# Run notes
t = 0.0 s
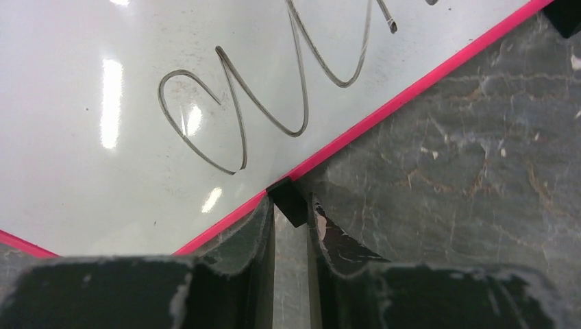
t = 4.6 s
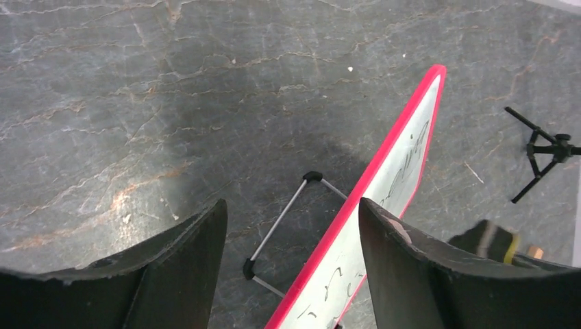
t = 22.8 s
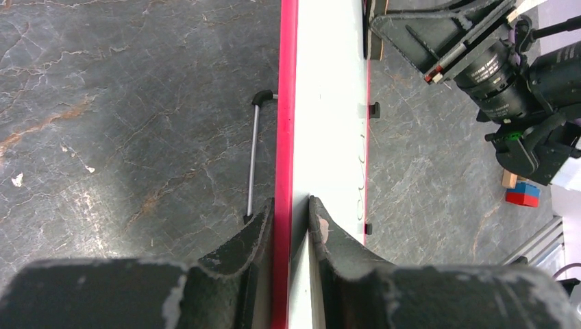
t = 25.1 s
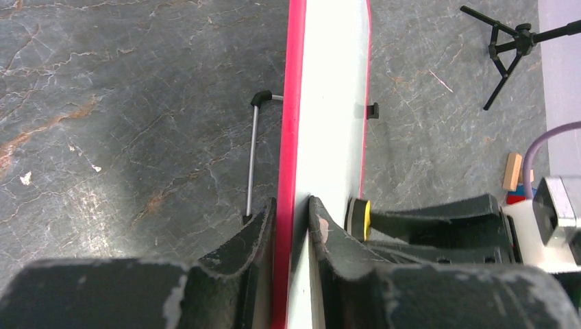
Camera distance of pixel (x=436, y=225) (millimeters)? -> Roughly 274 millimetres.
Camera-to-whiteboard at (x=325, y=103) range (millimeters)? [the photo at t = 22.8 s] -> Roughly 166 millimetres.
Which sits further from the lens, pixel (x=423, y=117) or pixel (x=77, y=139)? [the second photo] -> Pixel (x=77, y=139).
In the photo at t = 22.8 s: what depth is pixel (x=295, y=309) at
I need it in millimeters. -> Roughly 122 millimetres.
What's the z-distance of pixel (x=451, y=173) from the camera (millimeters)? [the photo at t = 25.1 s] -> Roughly 506 millimetres.
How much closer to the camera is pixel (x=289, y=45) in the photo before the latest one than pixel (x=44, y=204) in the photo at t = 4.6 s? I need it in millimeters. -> 156 millimetres.
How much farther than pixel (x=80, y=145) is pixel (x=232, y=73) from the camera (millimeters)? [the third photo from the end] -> Roughly 52 millimetres.
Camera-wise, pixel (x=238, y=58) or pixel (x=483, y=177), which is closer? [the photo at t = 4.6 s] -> Pixel (x=238, y=58).
